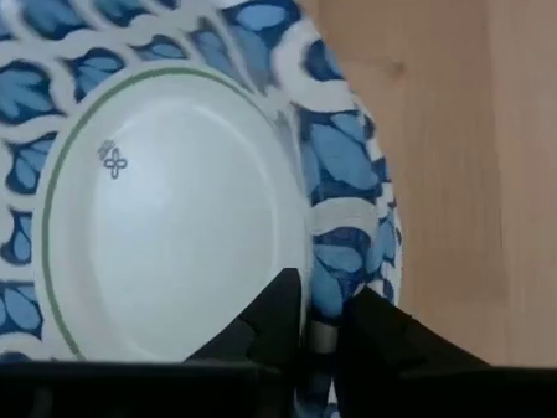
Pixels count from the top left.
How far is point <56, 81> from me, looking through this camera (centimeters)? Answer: Depth: 14 cm.
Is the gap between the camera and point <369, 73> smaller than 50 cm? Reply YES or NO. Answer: YES.
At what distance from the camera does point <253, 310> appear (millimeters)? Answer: Depth: 77 mm.
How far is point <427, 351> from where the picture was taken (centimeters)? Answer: 6 cm.
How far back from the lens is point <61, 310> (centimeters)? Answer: 14 cm, roughly.
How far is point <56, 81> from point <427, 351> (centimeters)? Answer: Looks like 15 cm.
